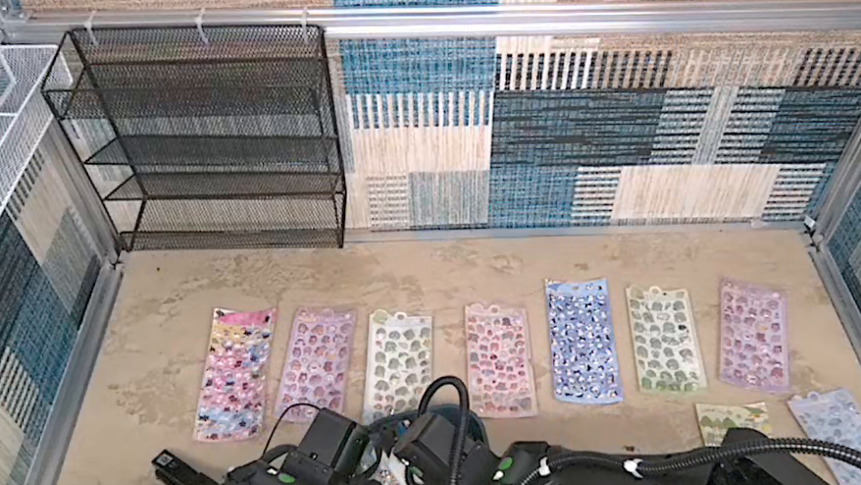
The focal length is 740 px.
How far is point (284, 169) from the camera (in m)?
1.168
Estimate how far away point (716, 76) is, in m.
1.065
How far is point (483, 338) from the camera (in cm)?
109.7
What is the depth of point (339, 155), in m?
1.109
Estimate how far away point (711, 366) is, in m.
1.061
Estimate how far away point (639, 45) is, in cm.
101.7
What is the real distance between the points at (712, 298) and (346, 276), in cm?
57.0
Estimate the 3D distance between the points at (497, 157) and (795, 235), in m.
0.521
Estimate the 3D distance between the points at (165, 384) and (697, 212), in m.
0.892
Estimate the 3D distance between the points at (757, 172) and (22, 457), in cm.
117.0
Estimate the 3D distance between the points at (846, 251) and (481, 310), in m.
0.615
